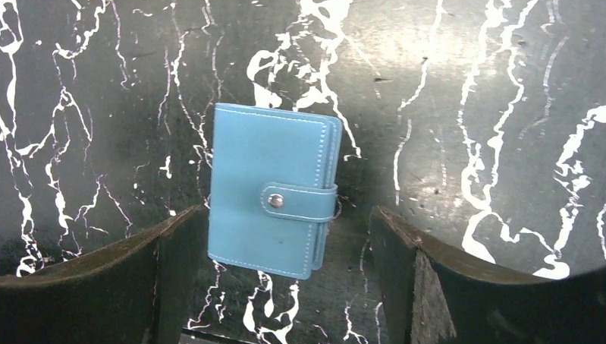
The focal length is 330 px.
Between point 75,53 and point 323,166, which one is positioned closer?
point 323,166

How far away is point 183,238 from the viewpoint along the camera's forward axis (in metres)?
0.117

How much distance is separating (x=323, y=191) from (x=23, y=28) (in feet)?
0.786

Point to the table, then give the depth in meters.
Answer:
[474,103], 0.190 meters

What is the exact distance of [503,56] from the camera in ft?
0.598

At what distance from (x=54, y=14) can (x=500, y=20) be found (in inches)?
11.15

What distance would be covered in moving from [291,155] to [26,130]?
0.694 ft

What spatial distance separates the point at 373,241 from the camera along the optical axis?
0.452 ft

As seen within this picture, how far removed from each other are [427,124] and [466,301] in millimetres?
152

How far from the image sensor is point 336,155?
0.201m

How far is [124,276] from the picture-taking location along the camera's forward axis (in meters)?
0.078

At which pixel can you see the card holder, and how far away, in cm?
(269, 190), 20.0 cm

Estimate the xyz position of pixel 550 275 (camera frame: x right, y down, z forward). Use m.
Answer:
(0.155, 0.065, 0.203)

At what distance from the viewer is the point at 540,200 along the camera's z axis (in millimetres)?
195

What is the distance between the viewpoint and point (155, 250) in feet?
0.311

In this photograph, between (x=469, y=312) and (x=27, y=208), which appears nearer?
(x=469, y=312)

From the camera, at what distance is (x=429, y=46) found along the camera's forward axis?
18.8 cm

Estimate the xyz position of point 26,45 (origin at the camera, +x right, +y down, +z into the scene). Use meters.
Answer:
(-0.197, -0.090, 0.232)

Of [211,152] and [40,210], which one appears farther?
[40,210]
